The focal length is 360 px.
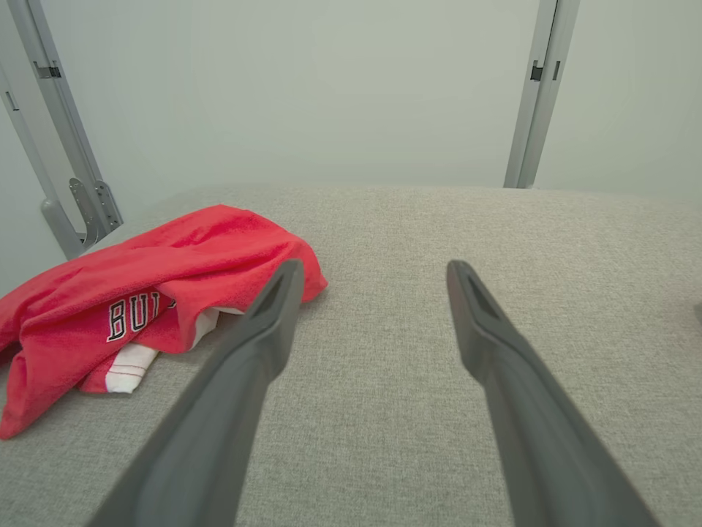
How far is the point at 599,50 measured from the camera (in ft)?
2.10

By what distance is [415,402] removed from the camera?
21.5cm

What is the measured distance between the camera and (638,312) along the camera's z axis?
0.849 ft

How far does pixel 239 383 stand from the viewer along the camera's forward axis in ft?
0.23

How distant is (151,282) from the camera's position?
0.741 ft

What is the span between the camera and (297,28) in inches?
26.16

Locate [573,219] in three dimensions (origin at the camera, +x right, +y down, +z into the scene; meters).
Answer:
(0.246, -0.048, 0.383)

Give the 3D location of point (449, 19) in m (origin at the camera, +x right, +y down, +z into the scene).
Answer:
(0.182, -0.452, 0.633)

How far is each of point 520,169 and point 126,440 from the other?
829 mm

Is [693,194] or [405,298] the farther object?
[693,194]

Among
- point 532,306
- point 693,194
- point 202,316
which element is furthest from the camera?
point 693,194

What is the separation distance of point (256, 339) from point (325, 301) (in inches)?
8.08

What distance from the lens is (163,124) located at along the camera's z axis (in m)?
0.79

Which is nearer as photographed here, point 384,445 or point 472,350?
point 472,350

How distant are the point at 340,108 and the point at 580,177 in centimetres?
55.7

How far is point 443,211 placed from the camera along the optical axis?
0.41 meters

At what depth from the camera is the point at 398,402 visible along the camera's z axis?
0.21 meters

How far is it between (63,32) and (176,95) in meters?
0.24

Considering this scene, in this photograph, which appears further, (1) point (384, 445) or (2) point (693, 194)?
(2) point (693, 194)

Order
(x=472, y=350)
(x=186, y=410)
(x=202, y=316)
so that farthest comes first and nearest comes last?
1. (x=202, y=316)
2. (x=472, y=350)
3. (x=186, y=410)

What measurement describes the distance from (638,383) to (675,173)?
31.78 inches

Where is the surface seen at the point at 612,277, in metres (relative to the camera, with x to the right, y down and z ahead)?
(0.222, 0.012, 0.293)

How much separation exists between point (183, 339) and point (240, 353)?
0.571ft
